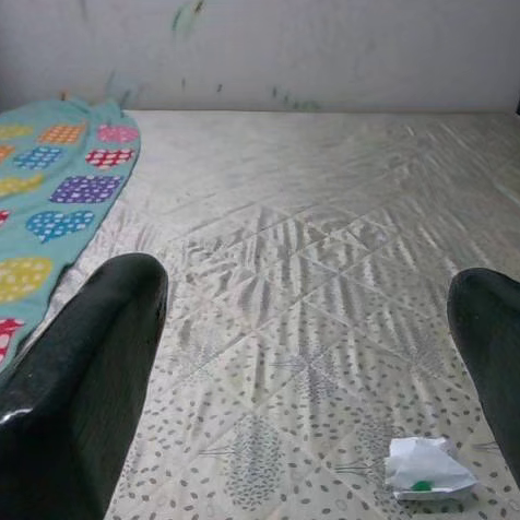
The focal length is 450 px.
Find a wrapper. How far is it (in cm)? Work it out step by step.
Position in the image: (426, 468)
Edge pixels: (385, 470), (464, 466)
Size in the image = sqrt((464 - 385)^2 + (470 - 466)^2) = 79 px
Physical size ≈ 7.4 cm
Depth = focal length * physical size / size in the image = 450 * 7.4 / 79 = 42.2 cm
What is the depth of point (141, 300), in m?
0.09
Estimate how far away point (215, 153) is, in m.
1.14
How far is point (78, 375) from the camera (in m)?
0.06
